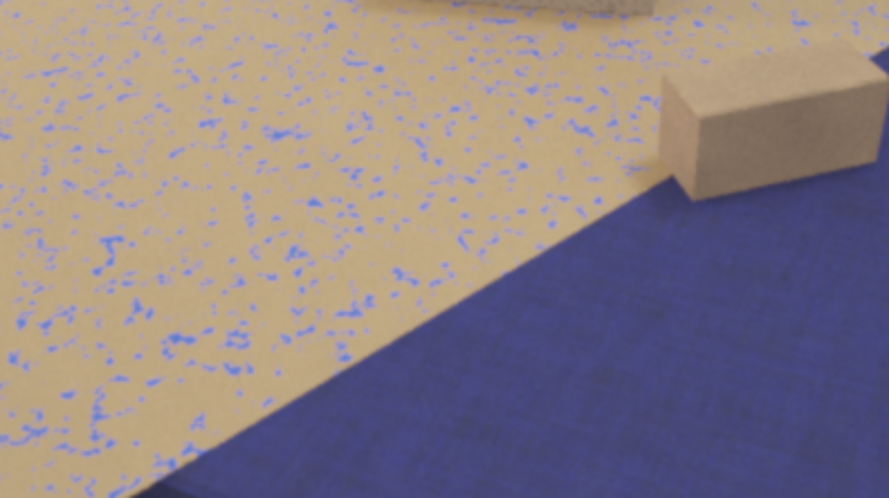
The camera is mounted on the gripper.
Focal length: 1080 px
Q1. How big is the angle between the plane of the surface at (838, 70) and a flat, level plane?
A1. 0°.

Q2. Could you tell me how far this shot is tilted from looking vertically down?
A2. 51°.

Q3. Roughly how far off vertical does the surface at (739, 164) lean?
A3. 0°.

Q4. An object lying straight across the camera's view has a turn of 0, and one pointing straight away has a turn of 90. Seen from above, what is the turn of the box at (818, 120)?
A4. 14°.

